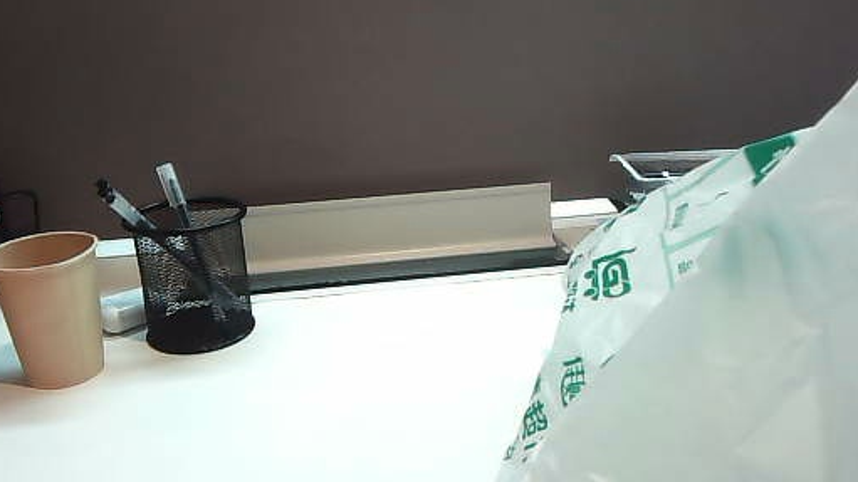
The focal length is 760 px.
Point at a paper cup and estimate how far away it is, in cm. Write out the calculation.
Pixel: (42, 309)
Endpoints: (37, 234), (48, 389)
Size in pixels = sqrt((48 - 37)**2 + (389 - 234)**2) = 155 px
True size ~ 11.0 cm
Distance from the camera = focal length * true size / size in pixels = 760 * 11.0 / 155 = 53.9 cm
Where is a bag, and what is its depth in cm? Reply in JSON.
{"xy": [716, 410], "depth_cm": 24.0}
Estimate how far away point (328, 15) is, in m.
0.72
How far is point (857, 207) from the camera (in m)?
0.23
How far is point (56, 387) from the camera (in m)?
0.53
